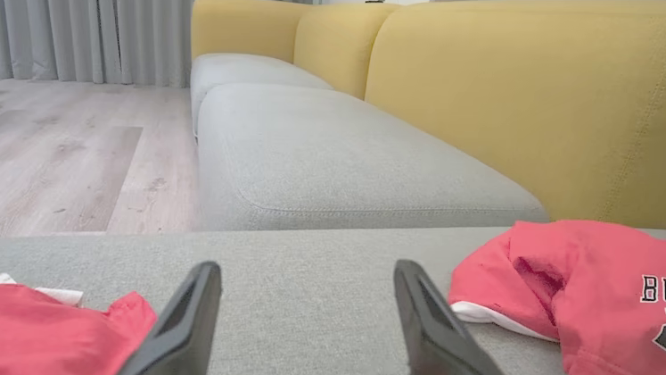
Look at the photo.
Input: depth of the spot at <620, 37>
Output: around 0.75m
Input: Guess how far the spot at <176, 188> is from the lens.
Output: around 1.49m
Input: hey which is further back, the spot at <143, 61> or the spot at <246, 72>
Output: the spot at <143, 61>
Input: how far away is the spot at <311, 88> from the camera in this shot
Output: around 1.54m
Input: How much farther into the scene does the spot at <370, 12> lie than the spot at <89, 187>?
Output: around 0.34m
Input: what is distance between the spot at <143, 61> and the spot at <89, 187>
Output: around 2.24m
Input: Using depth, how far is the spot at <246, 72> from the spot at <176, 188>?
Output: around 0.61m
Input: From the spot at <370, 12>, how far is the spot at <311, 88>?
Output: around 0.45m
